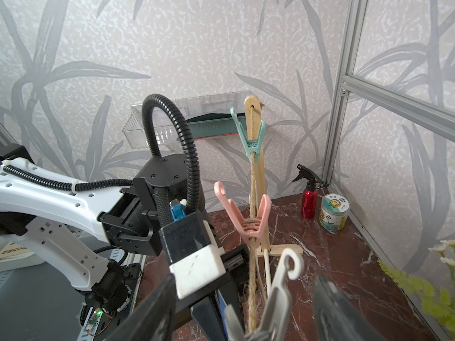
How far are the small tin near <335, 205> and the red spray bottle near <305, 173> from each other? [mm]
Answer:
Approx. 135 millimeters
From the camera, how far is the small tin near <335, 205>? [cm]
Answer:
Approx. 61.0 centimeters
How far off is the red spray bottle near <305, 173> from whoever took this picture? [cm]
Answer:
Approx. 61.3 centimeters
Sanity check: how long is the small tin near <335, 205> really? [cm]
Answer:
Approx. 11.3 centimeters
